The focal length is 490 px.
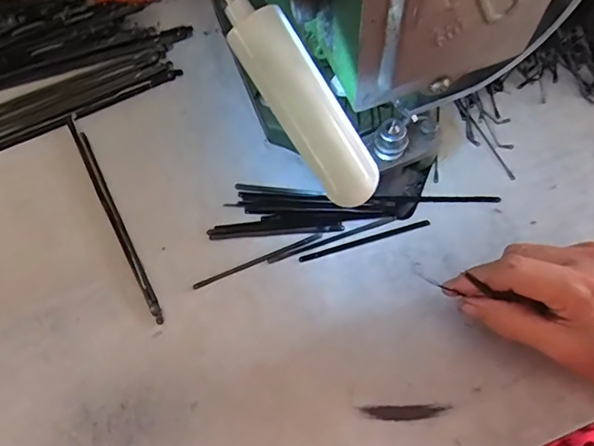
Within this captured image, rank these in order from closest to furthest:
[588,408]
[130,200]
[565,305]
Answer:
[565,305]
[588,408]
[130,200]

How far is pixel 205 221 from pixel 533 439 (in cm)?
26.9

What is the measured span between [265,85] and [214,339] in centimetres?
20.6

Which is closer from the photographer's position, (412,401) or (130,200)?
(412,401)

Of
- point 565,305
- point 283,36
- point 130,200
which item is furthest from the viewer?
point 130,200

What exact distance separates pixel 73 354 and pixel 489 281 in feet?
0.916

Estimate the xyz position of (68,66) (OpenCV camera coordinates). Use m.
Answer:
(-0.194, -0.133, 0.422)

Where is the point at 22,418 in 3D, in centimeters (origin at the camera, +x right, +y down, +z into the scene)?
(-17.9, 12.8, 32.7)

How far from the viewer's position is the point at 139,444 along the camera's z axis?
31.8cm

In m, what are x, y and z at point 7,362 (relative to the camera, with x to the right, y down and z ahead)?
(-0.198, 0.095, 0.342)

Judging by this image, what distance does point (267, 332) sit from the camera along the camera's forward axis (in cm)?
34.0

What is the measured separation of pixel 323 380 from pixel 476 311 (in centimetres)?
11.1

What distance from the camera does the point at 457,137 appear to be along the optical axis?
38.0 centimetres

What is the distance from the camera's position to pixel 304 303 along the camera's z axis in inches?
13.60

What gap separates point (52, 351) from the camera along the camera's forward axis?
1.124 feet

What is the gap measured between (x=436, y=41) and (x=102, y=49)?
1.079 feet

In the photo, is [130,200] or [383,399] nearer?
[383,399]

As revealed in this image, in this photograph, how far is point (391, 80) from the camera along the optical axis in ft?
0.689

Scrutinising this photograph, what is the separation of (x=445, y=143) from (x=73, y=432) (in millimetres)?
333

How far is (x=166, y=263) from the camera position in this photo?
36.1cm

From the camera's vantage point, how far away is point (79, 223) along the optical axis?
0.371m

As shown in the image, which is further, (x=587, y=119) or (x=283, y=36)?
(x=587, y=119)

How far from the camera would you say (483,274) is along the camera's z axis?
28.4 centimetres
